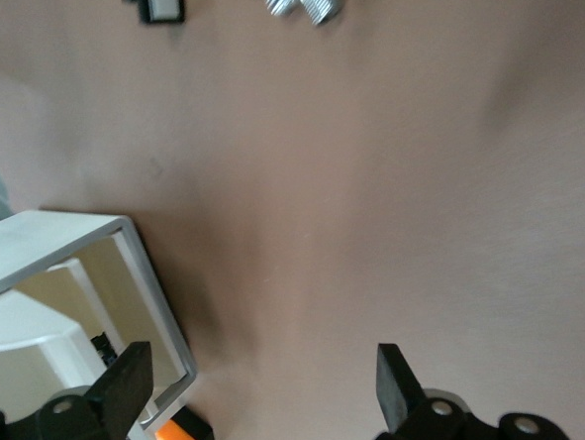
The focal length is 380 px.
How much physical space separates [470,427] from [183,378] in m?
0.554

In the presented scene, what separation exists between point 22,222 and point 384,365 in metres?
0.667

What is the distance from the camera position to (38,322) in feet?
1.053

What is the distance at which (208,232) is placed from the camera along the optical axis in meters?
0.413

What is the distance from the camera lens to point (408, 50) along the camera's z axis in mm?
217

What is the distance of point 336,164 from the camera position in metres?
0.279

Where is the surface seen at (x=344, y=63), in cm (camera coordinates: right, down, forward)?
(3.3, -9.9, 24.3)

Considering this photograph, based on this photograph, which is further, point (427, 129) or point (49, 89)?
point (49, 89)

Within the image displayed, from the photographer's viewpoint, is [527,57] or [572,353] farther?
[572,353]

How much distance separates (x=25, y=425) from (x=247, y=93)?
253 mm

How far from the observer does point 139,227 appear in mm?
502

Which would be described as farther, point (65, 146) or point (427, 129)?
point (65, 146)

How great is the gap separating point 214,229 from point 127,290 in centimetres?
21.8

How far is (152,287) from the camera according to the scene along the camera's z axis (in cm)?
52.3

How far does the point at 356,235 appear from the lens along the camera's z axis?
29.6 centimetres

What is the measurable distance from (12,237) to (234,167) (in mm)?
398

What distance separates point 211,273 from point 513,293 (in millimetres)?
309

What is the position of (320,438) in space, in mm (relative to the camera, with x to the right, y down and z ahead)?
(33, 263, 460)

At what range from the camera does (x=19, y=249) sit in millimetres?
463

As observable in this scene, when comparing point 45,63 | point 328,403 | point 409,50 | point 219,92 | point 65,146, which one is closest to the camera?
point 409,50

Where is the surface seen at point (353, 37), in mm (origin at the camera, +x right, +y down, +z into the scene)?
(37, -111, 232)

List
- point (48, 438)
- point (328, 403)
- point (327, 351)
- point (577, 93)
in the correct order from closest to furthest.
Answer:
point (48, 438), point (577, 93), point (327, 351), point (328, 403)

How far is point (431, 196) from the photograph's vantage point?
24.7cm
